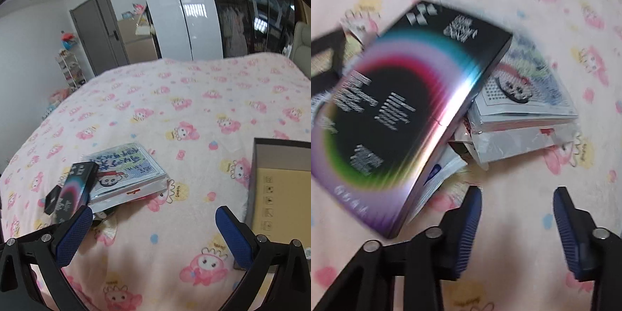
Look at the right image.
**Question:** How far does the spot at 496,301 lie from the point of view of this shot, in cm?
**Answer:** 18.7

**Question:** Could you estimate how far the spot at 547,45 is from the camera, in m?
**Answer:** 0.293

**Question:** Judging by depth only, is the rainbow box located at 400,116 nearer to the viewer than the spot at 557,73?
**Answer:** Yes

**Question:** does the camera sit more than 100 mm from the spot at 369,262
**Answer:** No

